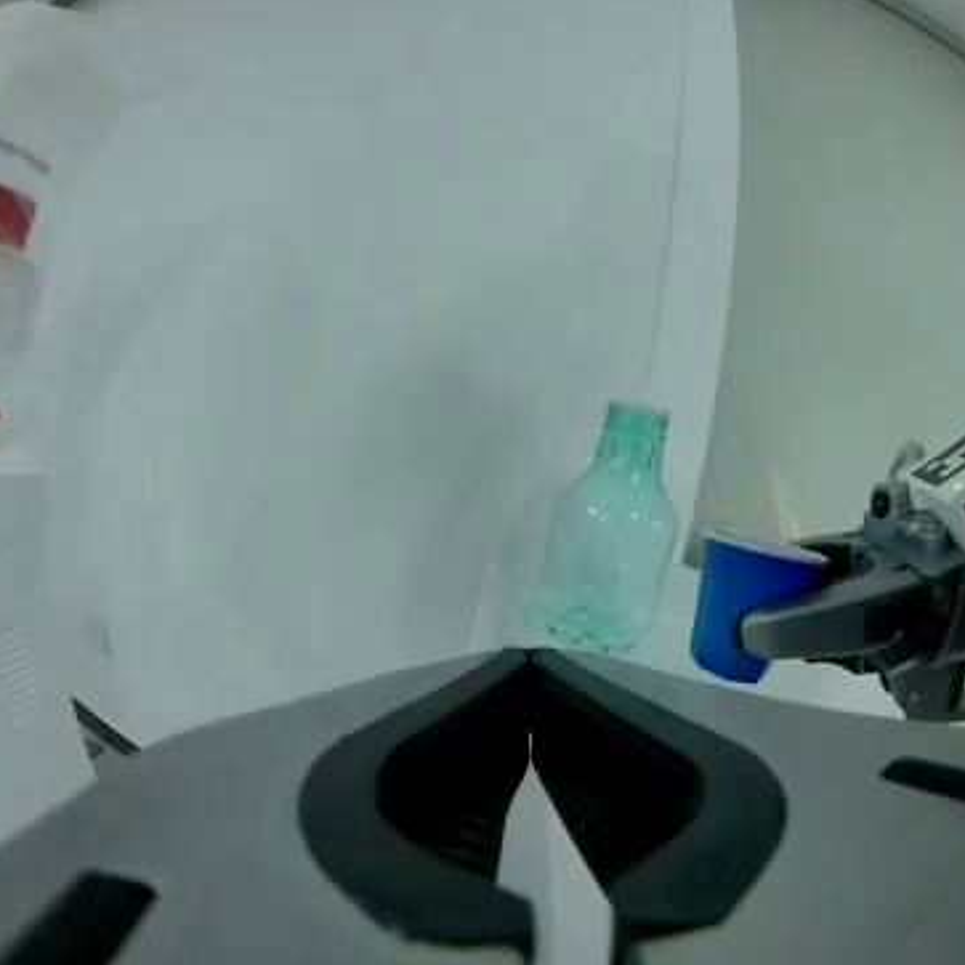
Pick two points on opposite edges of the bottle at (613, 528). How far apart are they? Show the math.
Real size ≈ 12.5 cm
Edges: (553, 513), (674, 544)
Size in pixels = √((674 − 553)² + (544 − 513)²) = 125 px
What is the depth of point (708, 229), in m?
0.486
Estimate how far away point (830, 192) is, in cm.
60.7
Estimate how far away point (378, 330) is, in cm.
52.0
